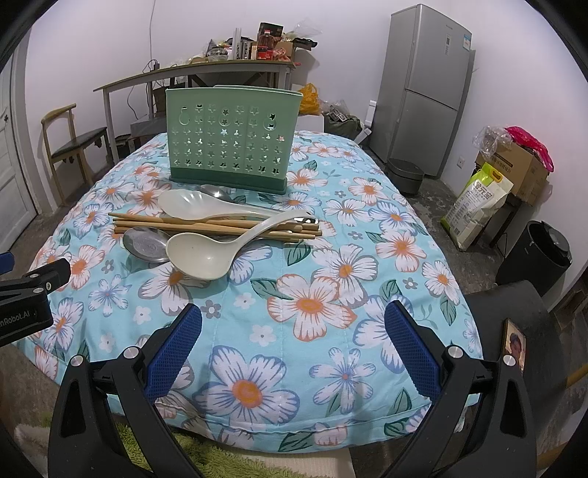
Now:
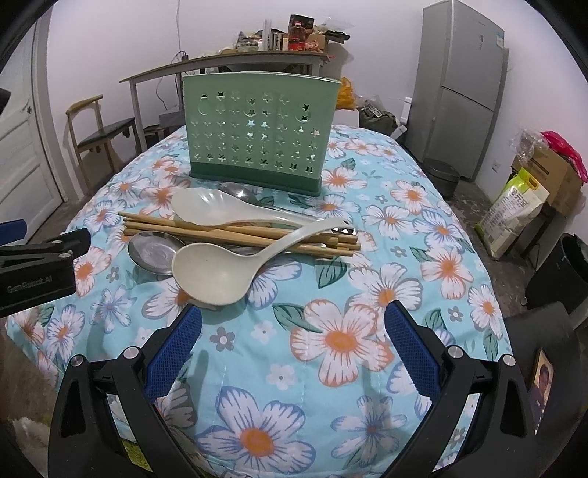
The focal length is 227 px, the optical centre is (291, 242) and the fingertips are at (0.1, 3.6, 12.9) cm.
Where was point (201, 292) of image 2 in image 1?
[190, 271]
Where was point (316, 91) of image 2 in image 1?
[282, 102]
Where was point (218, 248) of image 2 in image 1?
[201, 237]
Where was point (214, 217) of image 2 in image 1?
[195, 214]
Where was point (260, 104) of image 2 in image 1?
[232, 115]
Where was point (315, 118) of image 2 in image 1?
[280, 126]
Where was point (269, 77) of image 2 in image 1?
[241, 91]
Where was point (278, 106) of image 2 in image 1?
[248, 116]
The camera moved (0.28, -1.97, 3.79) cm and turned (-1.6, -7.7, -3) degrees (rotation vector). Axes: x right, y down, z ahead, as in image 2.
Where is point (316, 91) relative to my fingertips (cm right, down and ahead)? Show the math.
Match in image 1: (282, 102)
Lens distortion: too large to triangulate
Depth ~ 19.5 cm
Right of the camera ~ 2.7 cm
Down from the camera ~ -15.7 cm
Offset = (right, down, depth) - fingertips = (2.7, -15.7, 19.5) - (0.1, 3.6, 12.9) = (2.6, -19.3, 6.6) cm
Between the fingers? no
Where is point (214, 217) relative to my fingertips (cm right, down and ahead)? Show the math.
Match in image 1: (195, 214)
Lens distortion: too large to triangulate
Depth ~ 21.0 cm
Right of the camera ~ -7.4 cm
Down from the camera ~ -2.4 cm
Offset = (right, down, depth) - fingertips = (-7.4, -2.4, 21.0) - (0.1, 3.6, 12.9) = (-7.5, -6.0, 8.1) cm
Between the fingers? no
